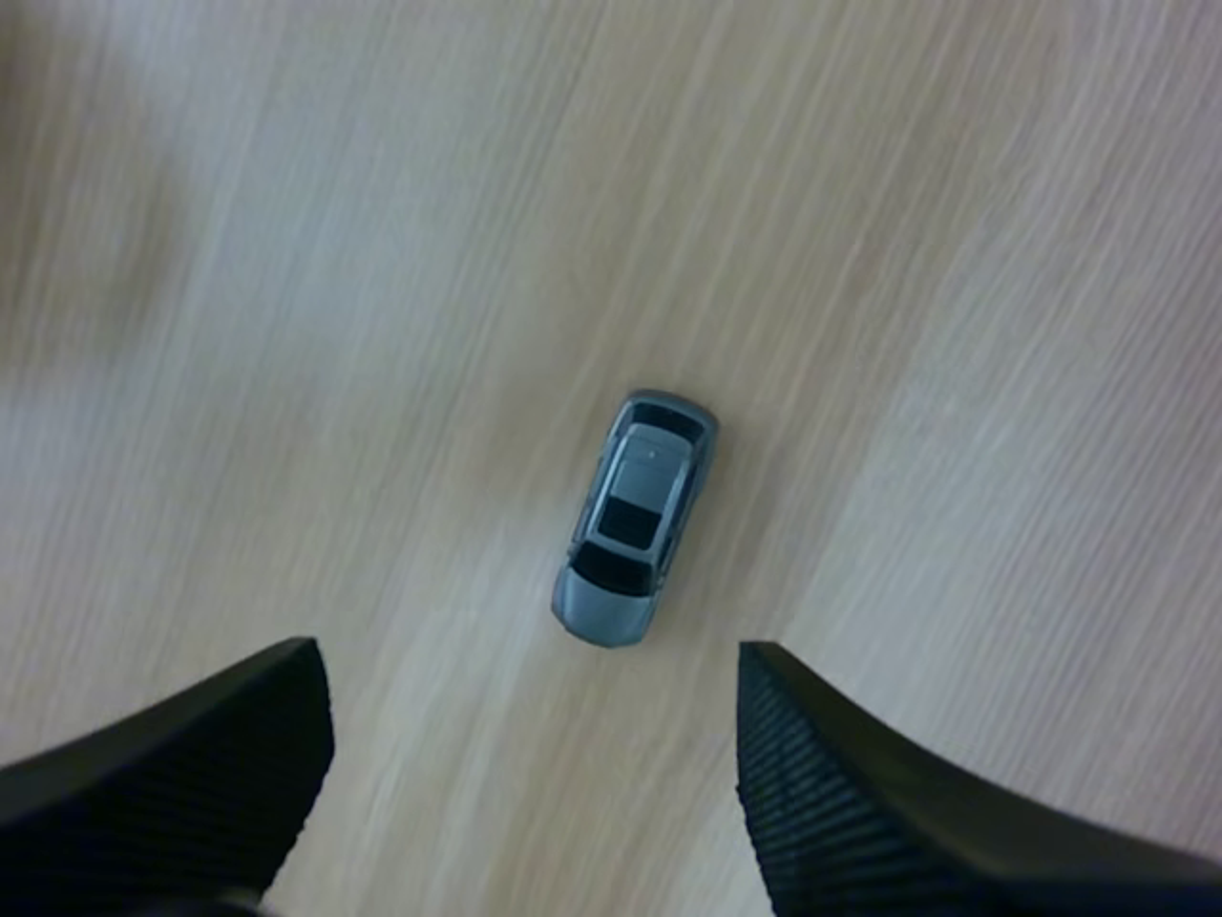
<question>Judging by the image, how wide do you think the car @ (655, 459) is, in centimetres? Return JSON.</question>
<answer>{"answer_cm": 2.6}</answer>
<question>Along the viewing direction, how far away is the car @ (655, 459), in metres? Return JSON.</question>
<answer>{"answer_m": 0.181}</answer>
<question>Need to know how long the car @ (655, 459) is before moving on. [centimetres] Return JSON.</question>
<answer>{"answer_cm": 6.8}</answer>
